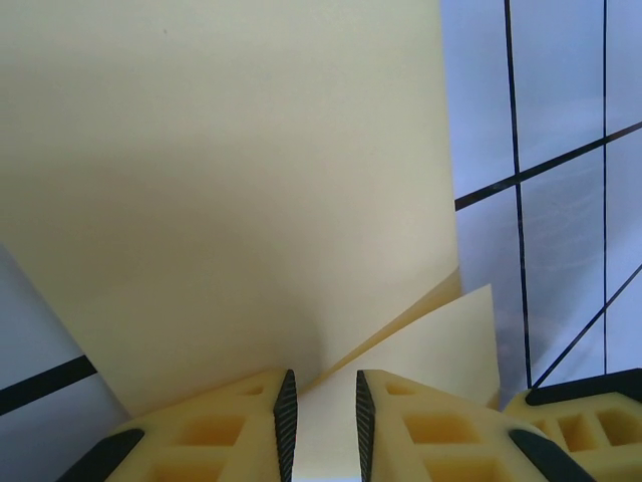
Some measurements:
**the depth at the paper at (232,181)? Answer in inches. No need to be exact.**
~3 inches

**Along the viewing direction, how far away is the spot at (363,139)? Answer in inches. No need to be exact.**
~4 inches

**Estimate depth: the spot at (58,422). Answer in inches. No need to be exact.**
~3 inches

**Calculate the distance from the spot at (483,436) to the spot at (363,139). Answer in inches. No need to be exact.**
~3 inches

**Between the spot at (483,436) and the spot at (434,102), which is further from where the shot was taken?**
the spot at (434,102)

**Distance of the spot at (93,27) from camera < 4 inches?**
yep

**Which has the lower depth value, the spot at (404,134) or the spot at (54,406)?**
the spot at (54,406)

